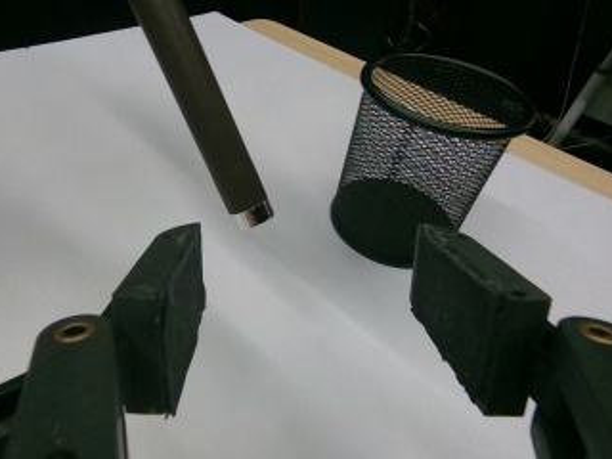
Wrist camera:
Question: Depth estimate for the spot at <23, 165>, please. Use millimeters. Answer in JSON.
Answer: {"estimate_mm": 269}

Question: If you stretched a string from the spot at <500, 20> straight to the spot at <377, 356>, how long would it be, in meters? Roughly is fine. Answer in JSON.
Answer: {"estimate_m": 1.70}

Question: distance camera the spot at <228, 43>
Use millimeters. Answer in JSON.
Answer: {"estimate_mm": 471}

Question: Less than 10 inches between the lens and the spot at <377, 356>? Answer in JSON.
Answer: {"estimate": true}

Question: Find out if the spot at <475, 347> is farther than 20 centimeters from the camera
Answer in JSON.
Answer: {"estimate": false}

